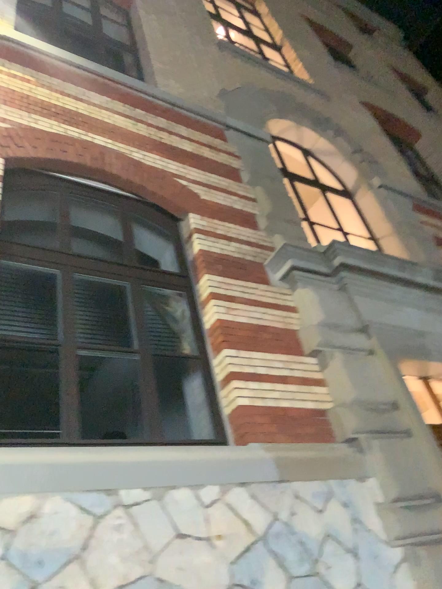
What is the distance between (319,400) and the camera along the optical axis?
13.2 ft

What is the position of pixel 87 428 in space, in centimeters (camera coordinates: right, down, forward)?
(-90, 95, 333)

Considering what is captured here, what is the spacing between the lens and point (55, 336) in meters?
3.49

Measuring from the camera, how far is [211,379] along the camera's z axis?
12.4 feet

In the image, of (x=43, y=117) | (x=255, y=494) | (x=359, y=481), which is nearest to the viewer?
(x=255, y=494)

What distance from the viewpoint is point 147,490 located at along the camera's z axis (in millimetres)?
2723

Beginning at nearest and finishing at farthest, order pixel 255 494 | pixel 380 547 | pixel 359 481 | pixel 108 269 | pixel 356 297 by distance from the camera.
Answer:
pixel 255 494 < pixel 380 547 < pixel 359 481 < pixel 108 269 < pixel 356 297

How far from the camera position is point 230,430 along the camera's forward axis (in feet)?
11.6

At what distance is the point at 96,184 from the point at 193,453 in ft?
8.81

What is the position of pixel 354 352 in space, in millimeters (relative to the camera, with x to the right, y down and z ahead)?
(1221, 575, 4441)

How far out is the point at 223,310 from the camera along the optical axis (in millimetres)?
4238

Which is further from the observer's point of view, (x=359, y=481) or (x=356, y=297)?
(x=356, y=297)

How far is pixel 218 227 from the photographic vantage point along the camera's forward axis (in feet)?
16.0

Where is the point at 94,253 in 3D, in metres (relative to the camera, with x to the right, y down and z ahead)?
(-1.07, -0.30, 4.18)

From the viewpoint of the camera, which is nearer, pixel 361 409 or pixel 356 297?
pixel 361 409

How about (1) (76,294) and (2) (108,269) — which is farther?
(2) (108,269)

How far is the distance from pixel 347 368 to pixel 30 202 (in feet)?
10.3

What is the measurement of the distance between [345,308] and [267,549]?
2.50 meters

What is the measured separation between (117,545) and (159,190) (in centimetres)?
323

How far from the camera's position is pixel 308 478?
133 inches

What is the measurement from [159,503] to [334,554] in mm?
1225

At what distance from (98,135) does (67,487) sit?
349 cm

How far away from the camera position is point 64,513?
7.94ft
